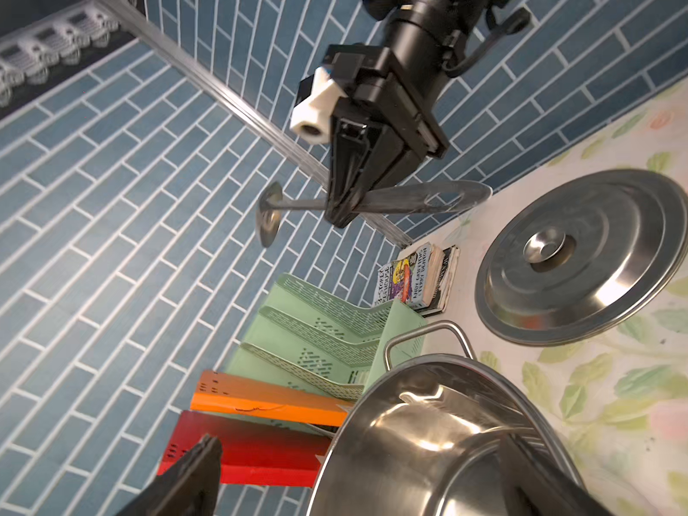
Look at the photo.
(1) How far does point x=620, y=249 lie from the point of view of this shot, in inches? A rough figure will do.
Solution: 12 inches
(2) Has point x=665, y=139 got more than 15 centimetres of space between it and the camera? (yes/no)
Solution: Yes
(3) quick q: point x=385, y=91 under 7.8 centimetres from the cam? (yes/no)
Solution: No
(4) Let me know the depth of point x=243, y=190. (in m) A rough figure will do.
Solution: 0.74 metres
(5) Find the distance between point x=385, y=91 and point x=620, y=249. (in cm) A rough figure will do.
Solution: 33 centimetres
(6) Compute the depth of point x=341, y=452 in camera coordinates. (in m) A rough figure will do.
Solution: 0.30 metres
